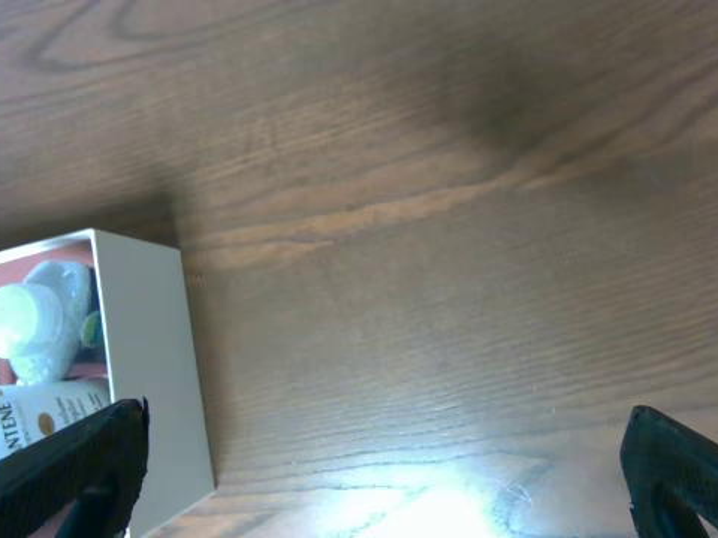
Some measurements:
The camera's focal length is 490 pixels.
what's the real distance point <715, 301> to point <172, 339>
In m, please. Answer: 0.360m
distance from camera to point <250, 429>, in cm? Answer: 36.3cm
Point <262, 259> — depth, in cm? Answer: 37.5cm
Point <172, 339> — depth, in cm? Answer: 34.6cm
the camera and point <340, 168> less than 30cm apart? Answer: no
